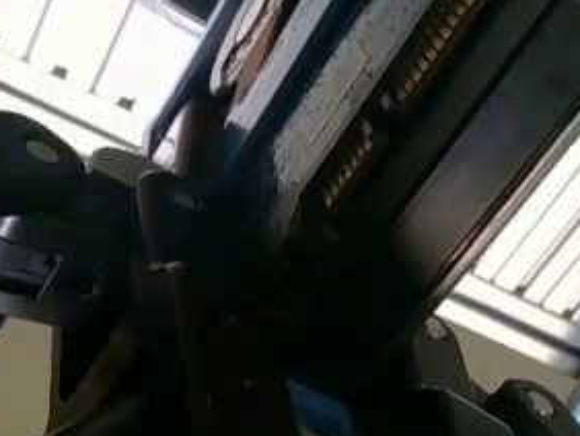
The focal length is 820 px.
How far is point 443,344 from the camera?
4.93 inches

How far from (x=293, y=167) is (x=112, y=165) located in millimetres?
28

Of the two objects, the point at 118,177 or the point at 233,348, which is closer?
the point at 233,348

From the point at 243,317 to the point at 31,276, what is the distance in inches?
1.17

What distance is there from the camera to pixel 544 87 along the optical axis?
0.100 meters

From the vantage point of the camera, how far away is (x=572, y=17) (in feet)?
0.317

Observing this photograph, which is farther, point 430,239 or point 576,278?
point 576,278

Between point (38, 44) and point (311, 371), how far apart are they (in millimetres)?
372

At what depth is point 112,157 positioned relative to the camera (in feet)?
0.416

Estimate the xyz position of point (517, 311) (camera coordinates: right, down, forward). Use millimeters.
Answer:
(147, 61, 540)

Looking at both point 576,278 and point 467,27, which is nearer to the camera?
point 467,27

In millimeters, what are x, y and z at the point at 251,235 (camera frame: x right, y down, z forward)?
(-6, 3, 122)

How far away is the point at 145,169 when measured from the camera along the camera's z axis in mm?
128

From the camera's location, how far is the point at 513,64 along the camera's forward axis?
0.100 metres

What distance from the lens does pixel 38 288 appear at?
4.19 inches

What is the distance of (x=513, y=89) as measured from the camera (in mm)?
101

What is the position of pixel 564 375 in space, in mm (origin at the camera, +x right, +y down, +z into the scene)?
(189, 109, 575)

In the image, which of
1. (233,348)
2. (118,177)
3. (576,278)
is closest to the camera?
(233,348)

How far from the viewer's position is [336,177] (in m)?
0.112

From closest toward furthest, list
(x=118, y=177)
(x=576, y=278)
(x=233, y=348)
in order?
(x=233, y=348), (x=118, y=177), (x=576, y=278)

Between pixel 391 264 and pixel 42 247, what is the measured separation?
0.152 feet

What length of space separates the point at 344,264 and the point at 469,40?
0.110 ft

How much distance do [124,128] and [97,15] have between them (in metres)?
0.067
